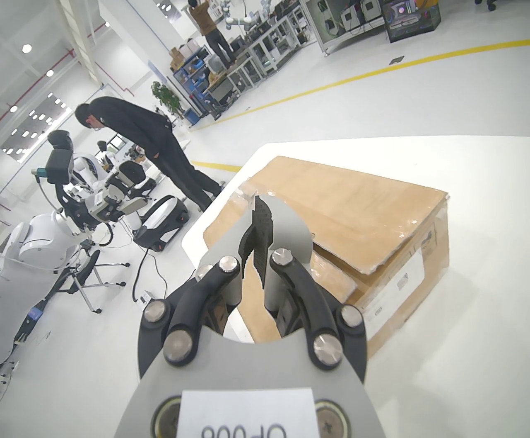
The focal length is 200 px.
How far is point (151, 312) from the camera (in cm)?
7.0
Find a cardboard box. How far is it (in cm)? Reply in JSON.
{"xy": [381, 236], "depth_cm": 18.2}
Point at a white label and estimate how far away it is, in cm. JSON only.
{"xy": [273, 412], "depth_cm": 4.7}
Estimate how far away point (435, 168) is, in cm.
35.5
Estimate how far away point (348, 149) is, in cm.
54.1
